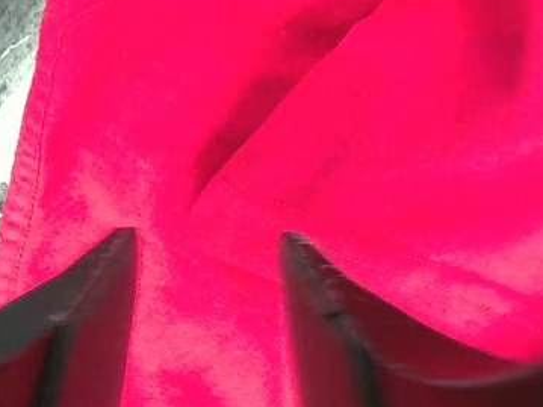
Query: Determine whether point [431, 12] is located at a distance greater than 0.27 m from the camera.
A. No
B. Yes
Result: A
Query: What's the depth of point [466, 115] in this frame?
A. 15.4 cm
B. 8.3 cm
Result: A
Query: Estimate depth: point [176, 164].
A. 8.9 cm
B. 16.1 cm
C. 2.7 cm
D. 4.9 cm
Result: B
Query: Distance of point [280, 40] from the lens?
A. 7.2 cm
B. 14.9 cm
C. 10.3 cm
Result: B
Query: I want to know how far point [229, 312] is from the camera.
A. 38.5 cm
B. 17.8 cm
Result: B
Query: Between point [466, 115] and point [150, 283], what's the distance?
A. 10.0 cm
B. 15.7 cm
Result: A
